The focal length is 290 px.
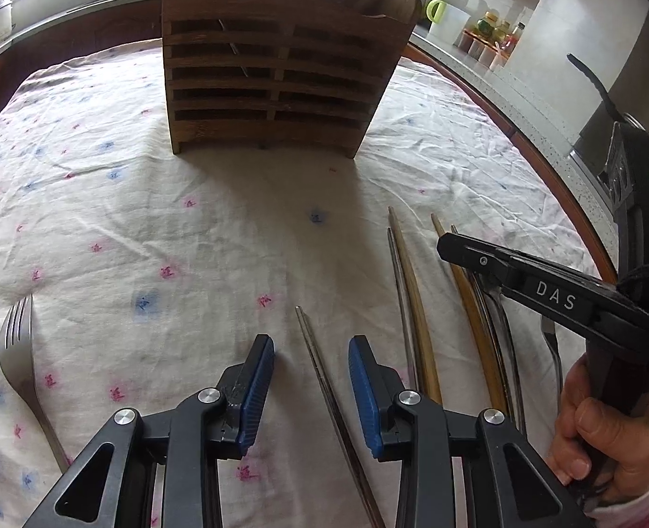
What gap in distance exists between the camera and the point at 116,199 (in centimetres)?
13.9

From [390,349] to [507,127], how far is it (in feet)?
1.755

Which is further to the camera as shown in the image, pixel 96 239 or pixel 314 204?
pixel 314 204

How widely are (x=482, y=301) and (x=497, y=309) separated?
1.7 centimetres

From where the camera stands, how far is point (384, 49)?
0.142 meters

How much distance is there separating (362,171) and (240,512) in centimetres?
22.3

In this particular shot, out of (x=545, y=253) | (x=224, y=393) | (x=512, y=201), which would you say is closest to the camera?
(x=224, y=393)

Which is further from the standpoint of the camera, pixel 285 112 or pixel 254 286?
pixel 285 112

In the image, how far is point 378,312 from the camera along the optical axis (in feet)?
0.491

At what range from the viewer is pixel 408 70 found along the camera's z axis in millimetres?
428

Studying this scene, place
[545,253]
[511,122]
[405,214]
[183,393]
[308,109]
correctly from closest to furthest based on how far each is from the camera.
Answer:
1. [183,393]
2. [308,109]
3. [405,214]
4. [545,253]
5. [511,122]

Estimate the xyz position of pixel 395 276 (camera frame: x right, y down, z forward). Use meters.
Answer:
(0.041, 0.007, 0.165)

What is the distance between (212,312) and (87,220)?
0.099 m

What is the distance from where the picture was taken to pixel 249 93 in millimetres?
157

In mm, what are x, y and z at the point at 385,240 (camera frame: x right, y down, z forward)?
(39, -15, 179)

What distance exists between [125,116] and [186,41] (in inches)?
4.73

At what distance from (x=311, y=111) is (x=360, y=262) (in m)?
0.106

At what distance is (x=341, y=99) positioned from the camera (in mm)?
174

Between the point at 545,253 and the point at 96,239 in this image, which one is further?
the point at 545,253

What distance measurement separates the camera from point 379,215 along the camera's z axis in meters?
0.189

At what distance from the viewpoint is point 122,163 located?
15.4 cm

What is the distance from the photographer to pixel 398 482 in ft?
0.341

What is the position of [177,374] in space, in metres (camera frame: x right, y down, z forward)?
(-0.062, 0.047, 0.105)
